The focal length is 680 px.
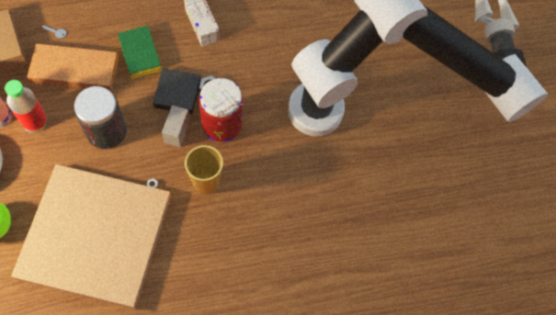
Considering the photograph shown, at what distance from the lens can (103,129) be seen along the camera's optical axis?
1301 mm

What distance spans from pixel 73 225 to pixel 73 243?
0.036 meters

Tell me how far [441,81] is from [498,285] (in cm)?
45.2

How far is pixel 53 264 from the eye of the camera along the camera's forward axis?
127.0 cm

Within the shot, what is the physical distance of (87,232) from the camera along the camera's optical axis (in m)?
1.296

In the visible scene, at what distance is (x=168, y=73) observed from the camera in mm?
1438

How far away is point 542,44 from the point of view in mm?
1544

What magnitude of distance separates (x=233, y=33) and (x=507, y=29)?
0.578m

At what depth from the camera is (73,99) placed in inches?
56.20

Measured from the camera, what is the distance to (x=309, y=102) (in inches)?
53.21

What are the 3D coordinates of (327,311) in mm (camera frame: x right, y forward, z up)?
(94, 1292, -291)

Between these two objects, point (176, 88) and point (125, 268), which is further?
point (176, 88)

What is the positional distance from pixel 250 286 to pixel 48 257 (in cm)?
38.0

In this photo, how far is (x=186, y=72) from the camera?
146.7 centimetres

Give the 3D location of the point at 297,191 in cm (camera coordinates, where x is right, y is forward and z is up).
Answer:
(3.9, 137.9, -6.9)
